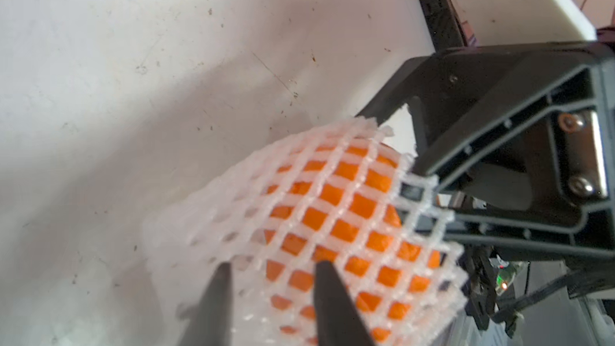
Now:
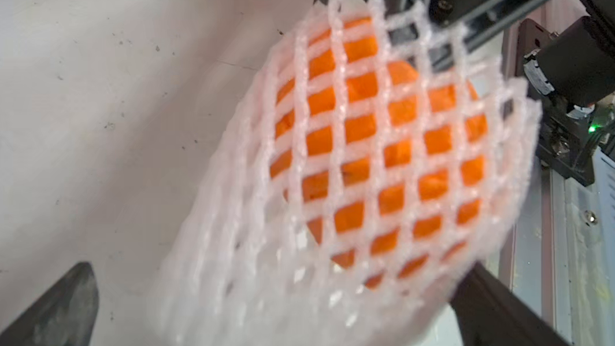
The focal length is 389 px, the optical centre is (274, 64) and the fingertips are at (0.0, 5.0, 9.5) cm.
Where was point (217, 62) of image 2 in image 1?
[257, 59]
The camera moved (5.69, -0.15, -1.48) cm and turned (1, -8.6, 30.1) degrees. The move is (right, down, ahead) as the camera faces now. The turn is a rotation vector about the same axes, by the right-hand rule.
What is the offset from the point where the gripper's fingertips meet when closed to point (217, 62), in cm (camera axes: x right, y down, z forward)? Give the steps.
Same point in image 1: (257, 59)
Lens distortion: small
With the camera's turn undone = (257, 59) rotated by (-1, 8.6, -30.1) degrees = (314, 60)
Parallax in x = 314 - 217 = 97 px
Pixels from centre = 314 - 274 = 40 px
Depth = (focal length * move right - pixels from centre * move ahead) / parallax = (389 * 5.69 - 40 * (-1.48)) / 97 = (2213.41 - (-59.2)) / 97 = 2272.61 / 97 = 23.4 cm
Right of the camera = (x - centre x) * depth / focal length = (217 - 274) * 23.4 / 389 = -3.4 cm
Down from the camera = (y - centre y) * depth / focal length = (62 - 64) * 23.4 / 389 = -0.1 cm
From the fingertips = (right, down, depth) - fingertips = (-3.4, -0.1, 23.4) - (0.0, 5.0, 9.5) = (-3.4, -5.1, 13.9) cm
Is that point where the fingertips would close? no
